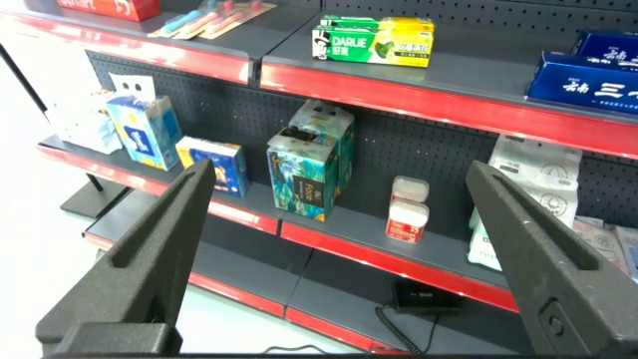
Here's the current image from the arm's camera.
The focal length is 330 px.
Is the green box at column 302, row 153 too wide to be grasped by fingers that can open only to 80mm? Yep.
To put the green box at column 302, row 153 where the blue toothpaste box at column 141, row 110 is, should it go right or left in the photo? Left.
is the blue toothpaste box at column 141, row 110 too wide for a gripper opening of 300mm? Nope.
